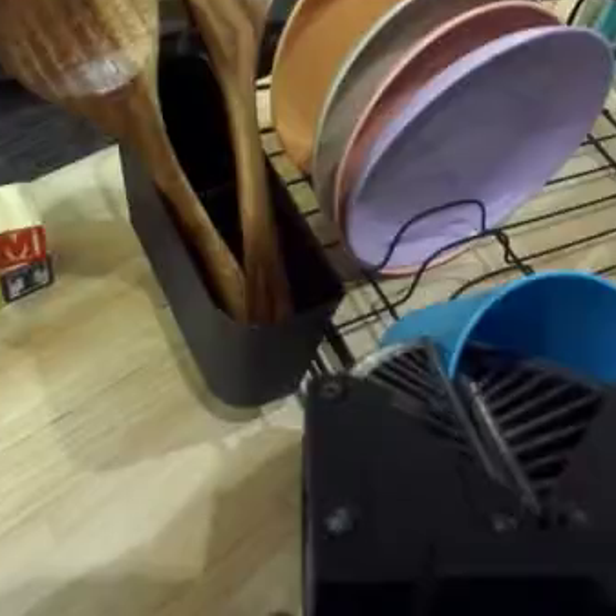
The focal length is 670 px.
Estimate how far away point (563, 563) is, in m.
0.101
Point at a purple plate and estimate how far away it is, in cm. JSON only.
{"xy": [483, 134], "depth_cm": 39.7}
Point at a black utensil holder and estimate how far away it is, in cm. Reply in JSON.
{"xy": [251, 359], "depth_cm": 27.6}
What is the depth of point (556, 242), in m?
0.497
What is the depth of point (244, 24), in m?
0.271
